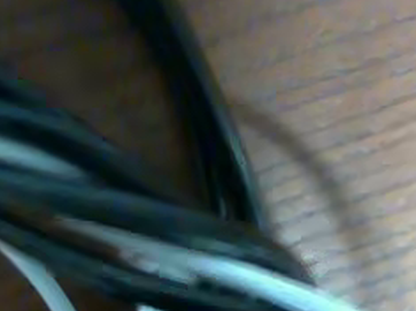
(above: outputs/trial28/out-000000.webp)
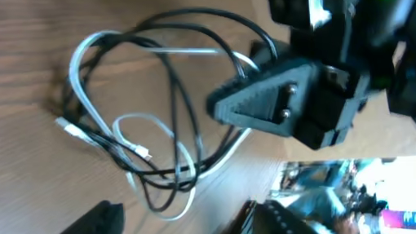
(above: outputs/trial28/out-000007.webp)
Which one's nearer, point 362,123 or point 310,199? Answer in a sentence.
I'd say point 362,123.
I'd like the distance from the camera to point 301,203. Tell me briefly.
Depth: 80.3 inches.
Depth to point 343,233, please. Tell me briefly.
Approximately 68.0 inches.
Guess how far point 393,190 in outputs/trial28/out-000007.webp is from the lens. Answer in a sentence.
The depth is 94.6 inches.
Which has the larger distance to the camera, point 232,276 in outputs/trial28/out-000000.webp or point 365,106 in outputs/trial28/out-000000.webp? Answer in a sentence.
It's point 365,106 in outputs/trial28/out-000000.webp.
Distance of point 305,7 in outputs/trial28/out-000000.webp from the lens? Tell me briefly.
3.6 inches.
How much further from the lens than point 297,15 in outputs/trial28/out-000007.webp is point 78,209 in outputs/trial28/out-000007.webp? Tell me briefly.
3.8 inches.
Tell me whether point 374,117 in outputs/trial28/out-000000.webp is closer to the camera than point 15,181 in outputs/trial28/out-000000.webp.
no
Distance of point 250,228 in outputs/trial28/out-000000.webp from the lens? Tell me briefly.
Around 3.1 inches.
